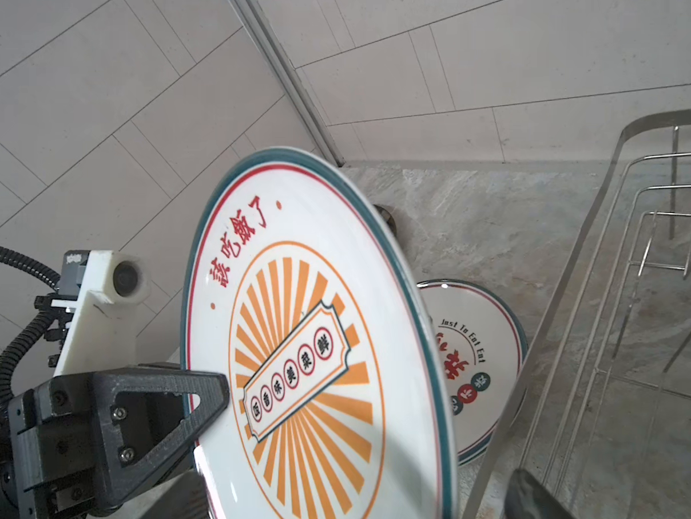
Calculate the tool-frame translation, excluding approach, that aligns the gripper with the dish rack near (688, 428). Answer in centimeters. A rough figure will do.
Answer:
Right: 25 centimeters and down: 13 centimeters.
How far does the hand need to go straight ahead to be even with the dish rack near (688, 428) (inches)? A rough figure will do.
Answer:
5 inches.
